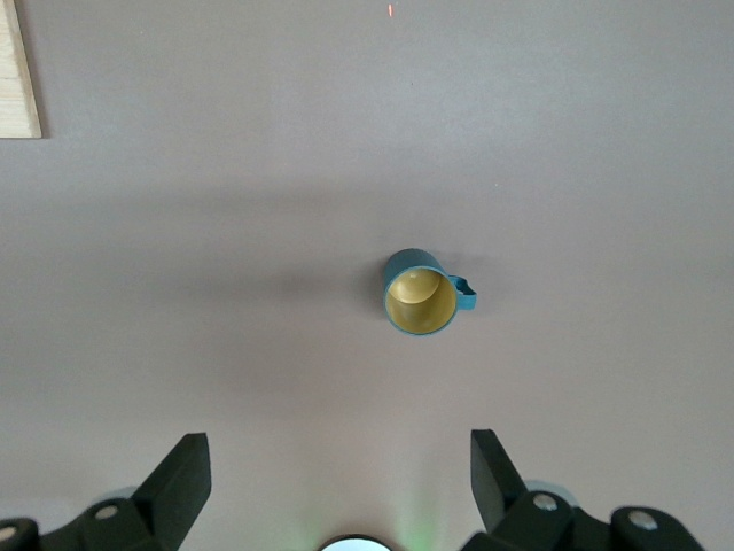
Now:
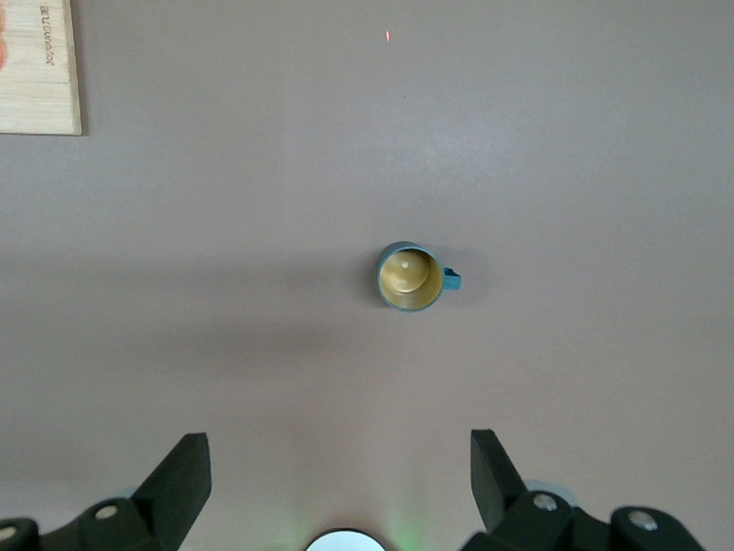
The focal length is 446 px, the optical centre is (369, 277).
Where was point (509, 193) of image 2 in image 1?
[530, 193]
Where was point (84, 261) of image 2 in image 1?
[61, 276]
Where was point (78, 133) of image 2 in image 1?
[37, 136]
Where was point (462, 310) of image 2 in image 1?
[476, 320]
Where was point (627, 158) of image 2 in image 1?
[667, 150]
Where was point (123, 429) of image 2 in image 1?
[121, 446]
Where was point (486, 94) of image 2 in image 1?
[506, 79]
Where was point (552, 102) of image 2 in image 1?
[582, 87]
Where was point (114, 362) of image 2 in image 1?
[105, 380]
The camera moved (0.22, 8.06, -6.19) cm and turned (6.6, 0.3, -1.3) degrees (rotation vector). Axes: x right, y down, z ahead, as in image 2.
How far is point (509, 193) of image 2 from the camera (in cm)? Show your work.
Same point in image 1: (530, 193)
Lens distortion: small
With the camera's turn undone = (530, 193) rotated by (-6.6, -0.3, 1.3) degrees = (526, 249)
Shift in y = 249 − 193 = 56 px
Pixels from centre = 249 − 277 = -28 px
Depth = (focal length × move down − pixels from centre × move ahead) ÷ shift = (446 × 8.06 − (-28) × (-6.19)) ÷ 56 = (3594.76 − 173.32) ÷ 56 = 3421.44 ÷ 56 = 61.1 cm
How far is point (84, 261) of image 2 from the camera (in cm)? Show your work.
Same point in image 1: (61, 276)
Lens distortion: small
With the camera's turn undone = (61, 276) rotated by (-6.6, -0.3, 1.3) degrees = (55, 321)
Shift in y = 321 − 261 = 60 px
Pixels from centre = 321 − 277 = 44 px
Depth = (focal length × move down − pixels from centre × move ahead) ÷ shift = (446 × 8.06 − 44 × (-6.19)) ÷ 60 = (3594.76 − (-272.36)) ÷ 60 = 3867.12 ÷ 60 = 64.5 cm
